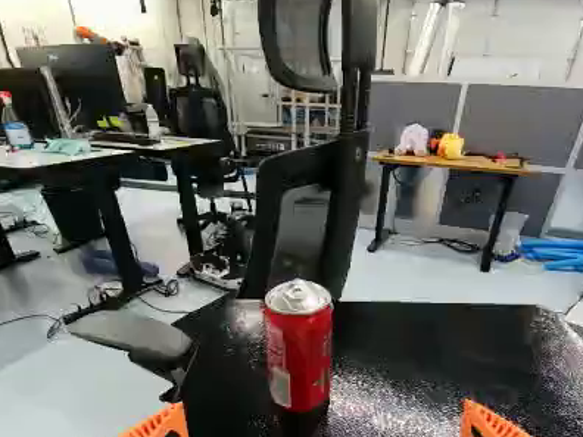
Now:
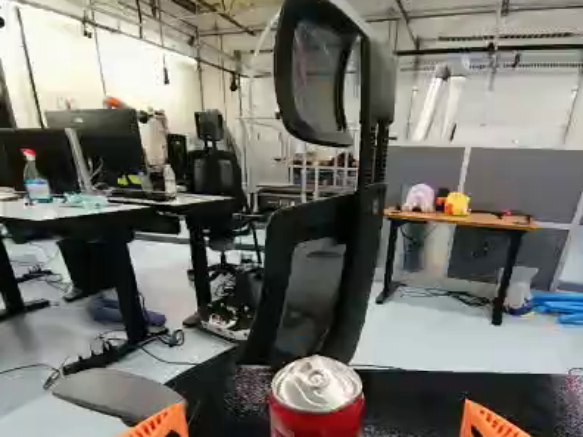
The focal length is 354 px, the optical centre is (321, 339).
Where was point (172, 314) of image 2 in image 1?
[165, 263]
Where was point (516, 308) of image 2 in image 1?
[504, 255]
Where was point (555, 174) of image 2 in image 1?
[552, 114]
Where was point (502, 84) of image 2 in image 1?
[507, 10]
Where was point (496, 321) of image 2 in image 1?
[485, 268]
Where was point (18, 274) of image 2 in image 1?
[4, 225]
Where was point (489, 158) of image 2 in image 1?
[486, 96]
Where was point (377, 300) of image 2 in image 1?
[369, 249]
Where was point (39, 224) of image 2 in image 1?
[23, 172]
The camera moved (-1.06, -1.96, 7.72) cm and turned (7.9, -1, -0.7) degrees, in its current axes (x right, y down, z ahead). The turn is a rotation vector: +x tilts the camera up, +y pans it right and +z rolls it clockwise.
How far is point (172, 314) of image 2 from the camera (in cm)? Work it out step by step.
Match in image 1: (165, 263)
Lens distortion: small
Corrected for the turn = (165, 263) rotated by (-7.9, 1, 0.7) degrees = (176, 311)
Parallax in x = 176 - 172 = 4 px, too small to triangulate
Estimated depth ≈ 254.1 cm
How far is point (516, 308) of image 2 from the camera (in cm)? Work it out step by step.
Match in image 1: (504, 255)
Lens distortion: small
Corrected for the turn = (504, 255) rotated by (-7.9, 1, 0.7) degrees = (508, 307)
Parallax in x = 508 - 516 = -8 px, too small to triangulate
Estimated depth ≈ 278.4 cm
